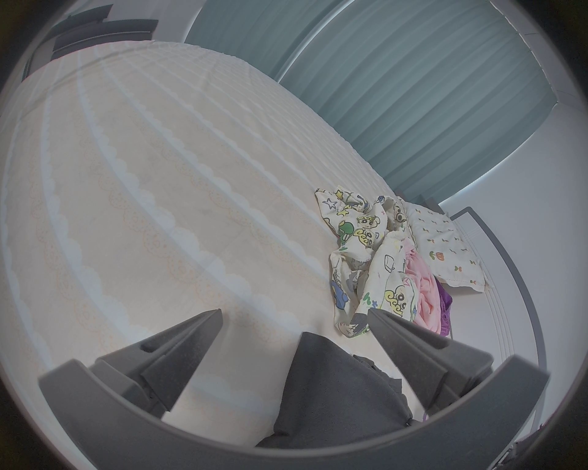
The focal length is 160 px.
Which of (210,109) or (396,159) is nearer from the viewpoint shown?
(210,109)

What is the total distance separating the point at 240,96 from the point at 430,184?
1.594 meters

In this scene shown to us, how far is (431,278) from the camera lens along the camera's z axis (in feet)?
1.079

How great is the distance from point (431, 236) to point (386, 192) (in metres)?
0.348

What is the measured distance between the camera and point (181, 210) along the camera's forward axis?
0.127 m

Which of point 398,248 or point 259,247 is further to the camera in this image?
point 398,248

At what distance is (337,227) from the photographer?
0.811 feet

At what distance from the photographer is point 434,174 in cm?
105.3

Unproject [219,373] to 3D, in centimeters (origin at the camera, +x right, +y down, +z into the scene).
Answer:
(-5.3, 10.1, 8.6)

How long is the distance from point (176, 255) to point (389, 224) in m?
0.302

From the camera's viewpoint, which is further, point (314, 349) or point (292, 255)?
point (292, 255)

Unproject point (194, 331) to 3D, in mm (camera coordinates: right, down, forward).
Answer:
(-48, 46, 62)

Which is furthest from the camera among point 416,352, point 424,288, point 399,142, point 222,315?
point 399,142

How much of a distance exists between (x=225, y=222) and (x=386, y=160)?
4.816 ft

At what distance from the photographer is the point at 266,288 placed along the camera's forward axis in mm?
144

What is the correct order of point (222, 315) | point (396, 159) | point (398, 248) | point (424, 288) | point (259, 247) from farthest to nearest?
point (396, 159) > point (424, 288) > point (398, 248) > point (259, 247) > point (222, 315)

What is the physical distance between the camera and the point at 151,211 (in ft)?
0.357

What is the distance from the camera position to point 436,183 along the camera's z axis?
1089mm

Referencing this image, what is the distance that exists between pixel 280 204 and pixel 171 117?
8.45 inches

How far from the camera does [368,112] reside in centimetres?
98.4

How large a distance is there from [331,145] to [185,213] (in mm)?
620

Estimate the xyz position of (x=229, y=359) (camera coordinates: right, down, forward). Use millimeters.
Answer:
(-48, 94, 95)

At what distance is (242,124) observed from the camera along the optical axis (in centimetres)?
26.0
